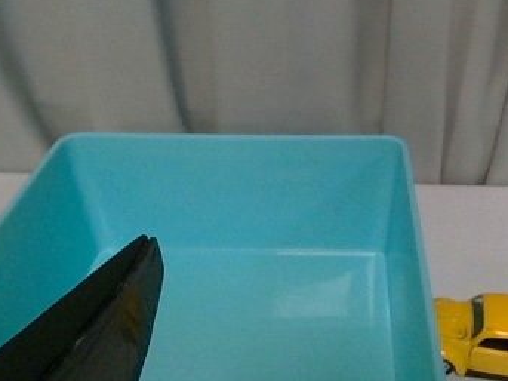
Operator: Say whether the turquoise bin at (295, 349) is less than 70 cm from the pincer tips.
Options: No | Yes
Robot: Yes
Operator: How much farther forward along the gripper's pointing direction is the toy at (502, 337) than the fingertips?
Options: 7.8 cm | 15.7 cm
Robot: 15.7 cm
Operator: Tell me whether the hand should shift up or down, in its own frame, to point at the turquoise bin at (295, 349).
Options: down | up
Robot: down
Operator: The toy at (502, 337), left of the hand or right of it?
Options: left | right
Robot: right
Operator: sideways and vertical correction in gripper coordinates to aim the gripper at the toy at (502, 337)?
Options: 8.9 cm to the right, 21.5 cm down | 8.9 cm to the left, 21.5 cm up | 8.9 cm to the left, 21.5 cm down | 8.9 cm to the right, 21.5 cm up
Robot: 8.9 cm to the right, 21.5 cm down
